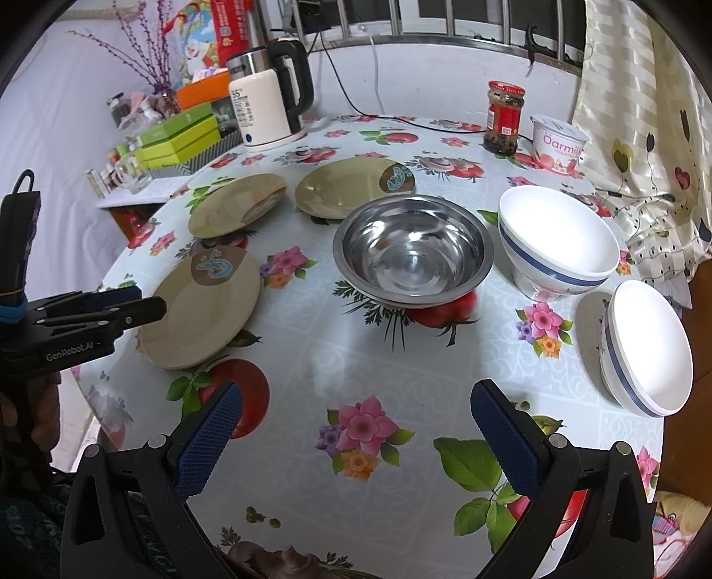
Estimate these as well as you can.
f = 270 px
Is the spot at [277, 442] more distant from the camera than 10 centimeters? yes
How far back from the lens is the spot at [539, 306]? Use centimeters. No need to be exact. 20 centimeters
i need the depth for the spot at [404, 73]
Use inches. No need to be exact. 20 inches
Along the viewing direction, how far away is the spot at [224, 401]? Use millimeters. 89 millimeters
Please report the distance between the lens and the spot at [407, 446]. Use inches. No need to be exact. 6 inches
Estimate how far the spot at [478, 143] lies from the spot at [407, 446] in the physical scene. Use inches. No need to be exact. 21 inches
